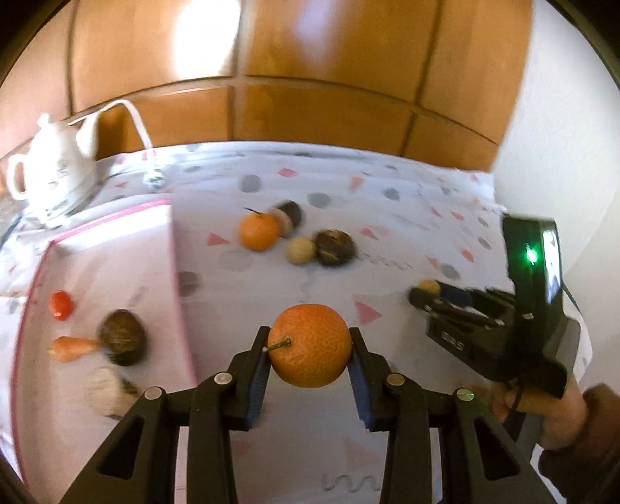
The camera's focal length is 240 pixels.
Pushing the dark wrinkled fruit at [334, 247] to the orange at [310, 346] moves it, in depth from the camera, closer
In the photo, the small tan ball appears, relative to the shallow tray at [142, 271], more to the right.
Toward the small tan ball, the orange at [310, 346] must move in the image in this vertical direction: up.
direction to move the dark brown round fruit at [122, 337] to reach the orange at [310, 346], left or right: right
